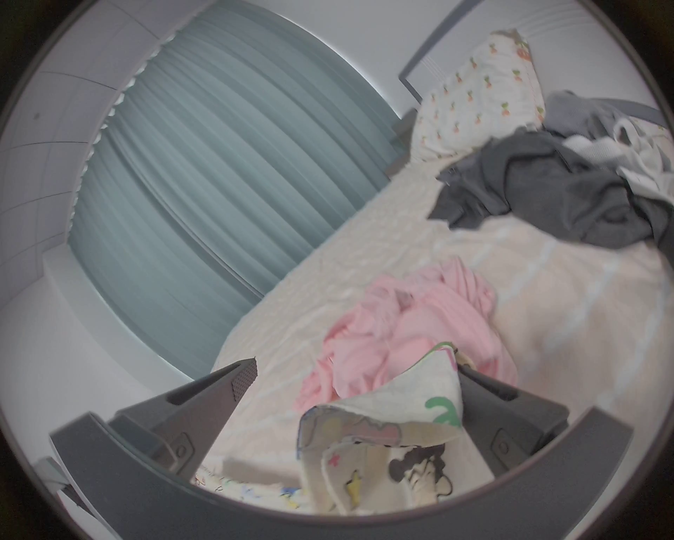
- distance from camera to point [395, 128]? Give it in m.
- About 1.066 m from the camera.
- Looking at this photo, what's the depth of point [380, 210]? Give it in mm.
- 678 mm.
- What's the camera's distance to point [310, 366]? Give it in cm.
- It's 31.9 cm away.
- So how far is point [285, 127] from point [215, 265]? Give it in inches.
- Roughly 43.6 in in a straight line.
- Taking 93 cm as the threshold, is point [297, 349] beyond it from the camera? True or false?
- false
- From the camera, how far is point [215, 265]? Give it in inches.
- It's roughly 48.5 in from the lens.
